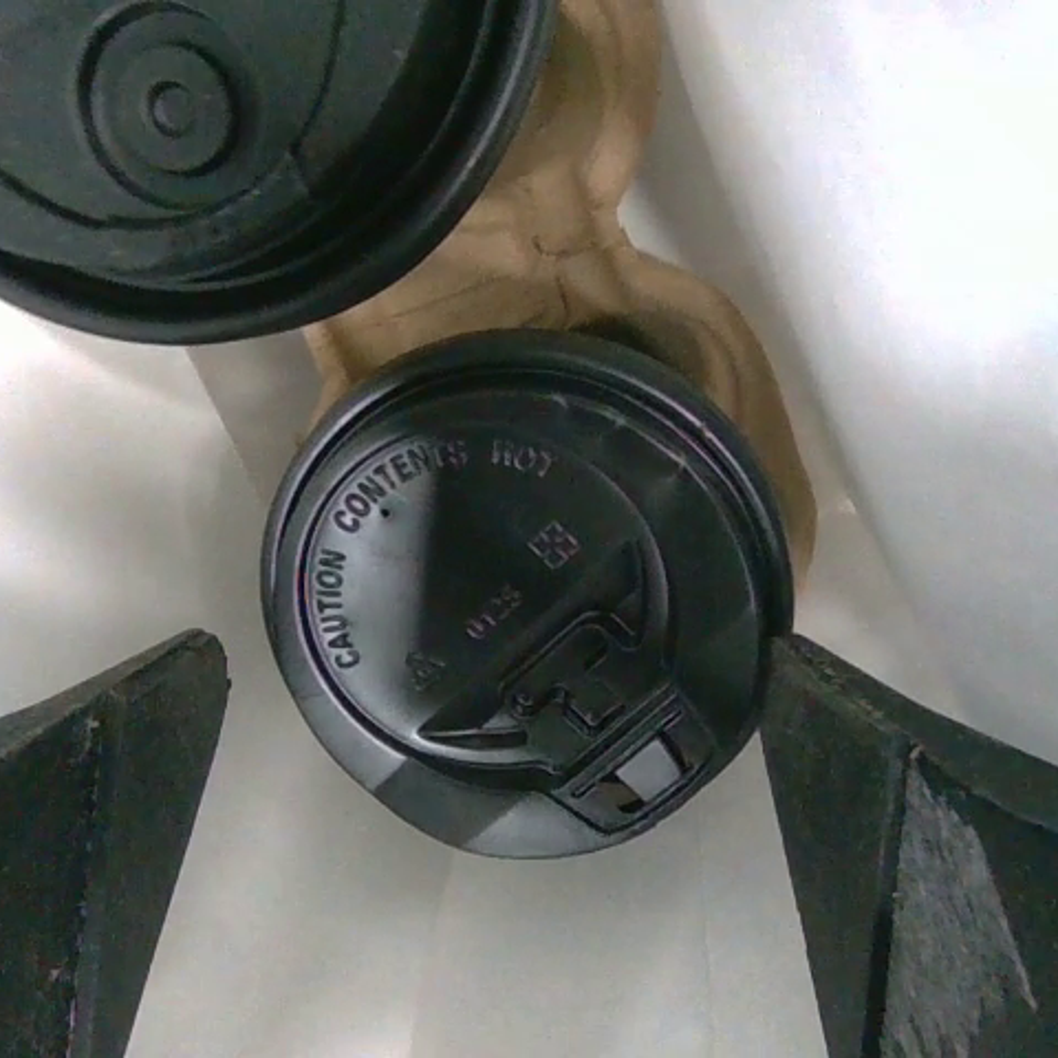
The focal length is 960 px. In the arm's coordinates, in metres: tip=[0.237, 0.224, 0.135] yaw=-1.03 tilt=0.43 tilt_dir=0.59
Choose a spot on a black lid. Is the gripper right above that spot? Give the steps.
Black lid: pixel (530, 585)
Spot straight below the gripper: (484, 651)
Error right in the image ≈ 0.007 m
Error up in the image ≈ 0.011 m
Image right, in the arm's axes = (cos(yaw), sin(yaw)) = (cos(-1.03), sin(-1.03)) = (0.515, -0.857)
Image up, in the arm's axes = (-sin(yaw), cos(yaw)) = (0.857, 0.515)
Move = error right · image right + error up · image up = 0.007 · (0.515, -0.857) + 0.011 · (0.857, 0.515) = (0.013, 0.000) m
New position = tip + move = (0.237, 0.224) + (0.013, 0.000) = (0.250, 0.224) m
Distance to move = √(0.013² + 0.000²) = 0.013 m
Lined up (within 0.02 m)? 0.013 < 0.02, so yes
